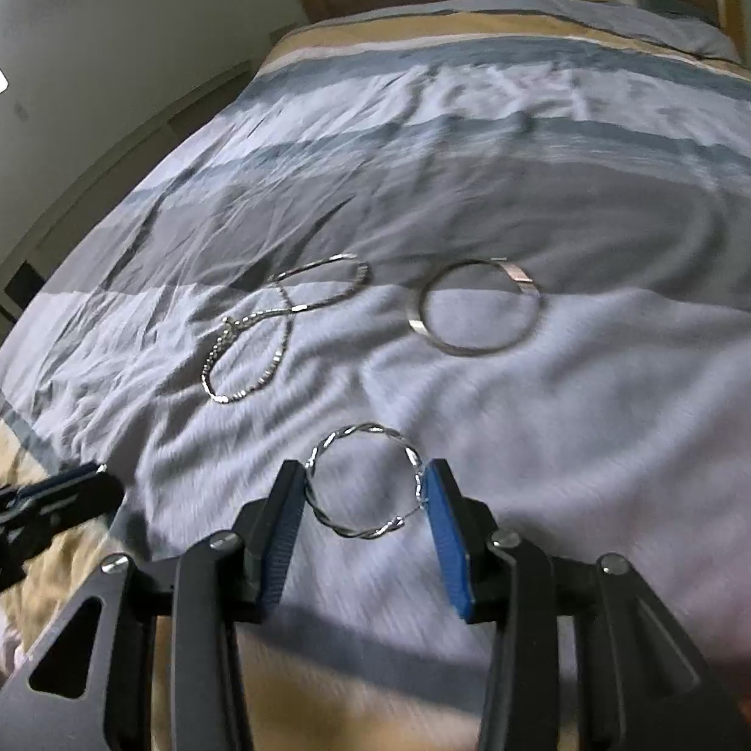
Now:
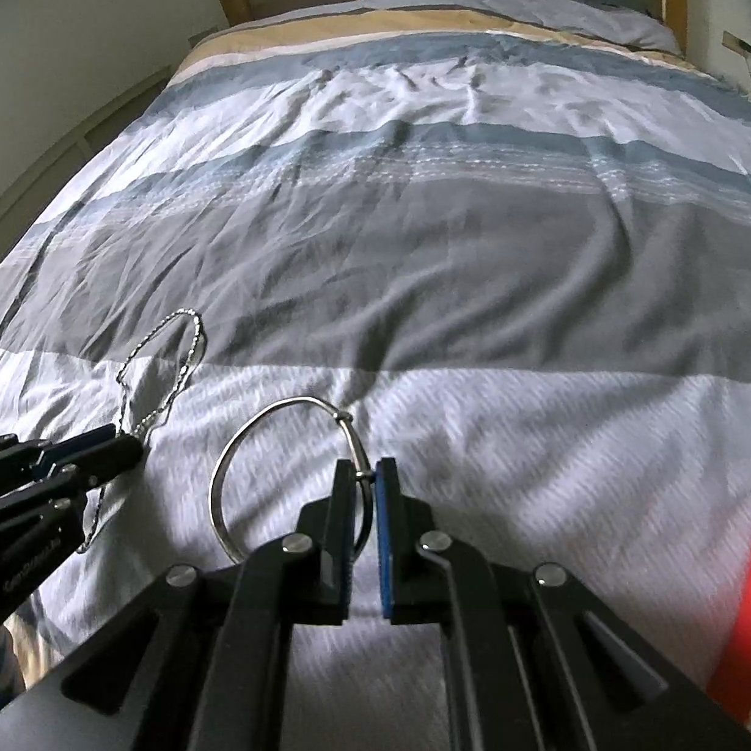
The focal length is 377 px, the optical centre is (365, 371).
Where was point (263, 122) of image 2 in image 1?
[387, 105]
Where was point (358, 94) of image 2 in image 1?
[472, 88]
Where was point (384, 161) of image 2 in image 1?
[521, 144]
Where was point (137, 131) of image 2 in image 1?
[236, 113]
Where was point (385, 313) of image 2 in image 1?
[562, 255]
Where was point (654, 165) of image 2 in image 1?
[733, 166]
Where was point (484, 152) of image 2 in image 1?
[600, 144]
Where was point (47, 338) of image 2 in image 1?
[182, 274]
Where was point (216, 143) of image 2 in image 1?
[341, 121]
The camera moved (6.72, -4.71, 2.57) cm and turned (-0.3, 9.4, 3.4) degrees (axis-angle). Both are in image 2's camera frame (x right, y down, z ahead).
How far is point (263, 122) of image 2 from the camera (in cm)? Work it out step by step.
Same point in image 1: (387, 105)
Lens distortion: too large to triangulate
Estimated depth: about 38.3 cm
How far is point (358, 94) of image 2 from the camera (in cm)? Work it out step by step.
Same point in image 1: (472, 88)
Lens distortion: too large to triangulate
Estimated depth: about 38.2 cm
